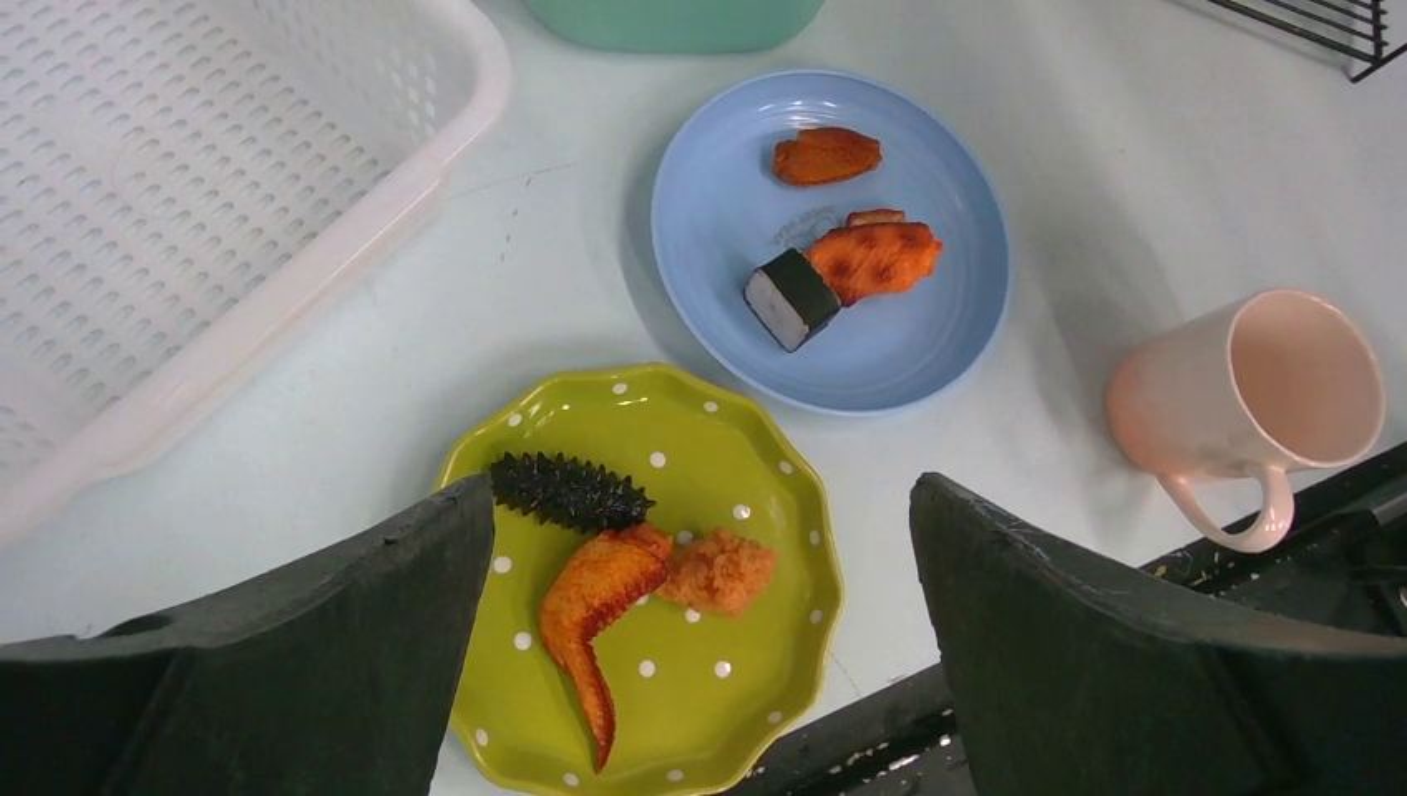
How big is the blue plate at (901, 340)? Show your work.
True span ≈ 20.0 cm
Edge pixels: (698, 110), (962, 374)
Span in pixels = √((962 - 698)² + (374 - 110)²) = 373 px
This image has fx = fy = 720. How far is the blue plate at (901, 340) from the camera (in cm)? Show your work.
Depth = focal length × true span / span in pixels = 720 × 20.0 / 373 = 38.6 cm
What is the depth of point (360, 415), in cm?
33.2
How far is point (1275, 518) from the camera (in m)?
0.320
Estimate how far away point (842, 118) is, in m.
0.416
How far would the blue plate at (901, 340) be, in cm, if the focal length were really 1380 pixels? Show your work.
Depth = focal length × true span / span in pixels = 1380 × 20.0 / 373 = 74.0 cm
